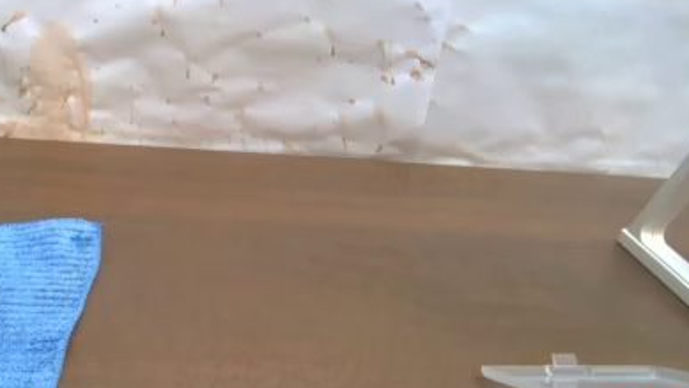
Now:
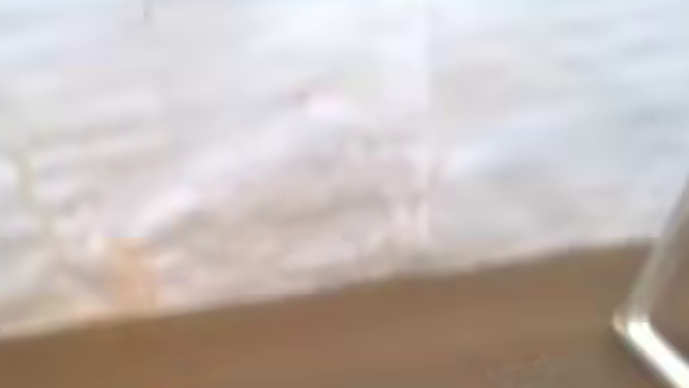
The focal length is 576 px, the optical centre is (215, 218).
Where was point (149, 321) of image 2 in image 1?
[76, 147]
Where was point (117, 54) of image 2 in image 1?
out of view
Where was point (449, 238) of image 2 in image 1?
[447, 125]
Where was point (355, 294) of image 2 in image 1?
[327, 166]
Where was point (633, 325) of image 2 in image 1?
[647, 236]
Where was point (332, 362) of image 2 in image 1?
[292, 217]
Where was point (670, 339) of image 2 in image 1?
[685, 262]
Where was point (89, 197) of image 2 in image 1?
out of view
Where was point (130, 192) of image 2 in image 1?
out of view
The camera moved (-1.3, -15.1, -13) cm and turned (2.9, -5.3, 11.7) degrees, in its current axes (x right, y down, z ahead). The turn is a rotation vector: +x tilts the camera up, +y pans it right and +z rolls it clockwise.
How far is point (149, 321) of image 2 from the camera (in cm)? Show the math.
In image 1: (76, 147)
Lens distortion: small
With the camera's turn undone = (76, 147) rotated by (-2.9, 5.3, -11.7) degrees = (123, 201)
Disparity in y = 201 - 321 = -120 px
Pixels from centre = 201 - 218 = -17 px
Depth = (focal length × move down - pixels from centre × move ahead) / disparity = (576 × (-15.1) - (-17) × (-13)) / (-120) = (-8697.6 - 221) / (-120) = -8918.6 / (-120) = 74.3 cm
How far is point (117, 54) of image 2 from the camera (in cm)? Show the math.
In image 1: out of view, so can't triangulate
Estimated depth ≈ 62.5 cm
